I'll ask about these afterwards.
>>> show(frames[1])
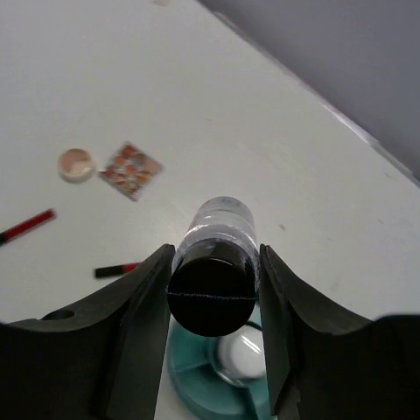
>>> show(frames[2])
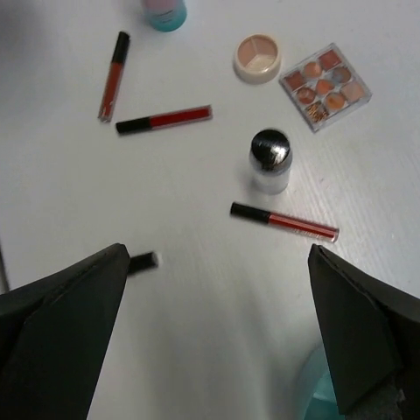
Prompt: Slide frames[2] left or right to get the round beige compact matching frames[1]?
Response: Left.

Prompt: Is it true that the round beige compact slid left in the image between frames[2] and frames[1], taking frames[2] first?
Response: Yes.

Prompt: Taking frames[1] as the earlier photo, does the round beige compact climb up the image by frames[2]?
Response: Yes.

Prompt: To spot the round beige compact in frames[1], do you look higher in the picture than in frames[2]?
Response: No.

